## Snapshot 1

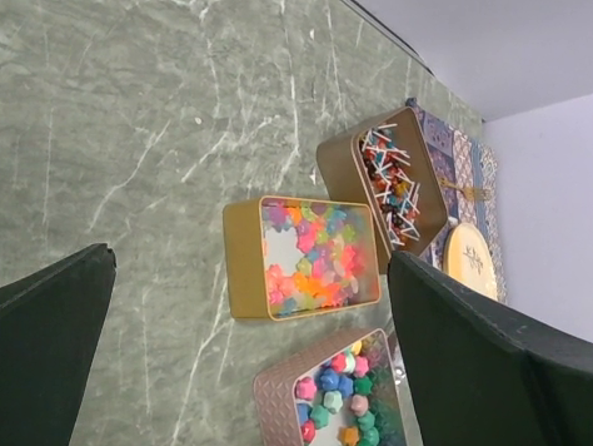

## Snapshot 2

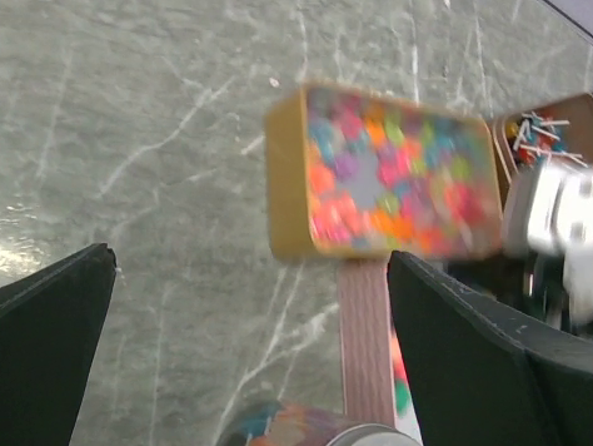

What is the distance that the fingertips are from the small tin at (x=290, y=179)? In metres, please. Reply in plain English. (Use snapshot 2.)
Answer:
Distance from the claw tips to the small tin at (x=290, y=179) is estimated at 0.179 m.
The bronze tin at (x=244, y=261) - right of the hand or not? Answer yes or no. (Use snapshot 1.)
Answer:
no
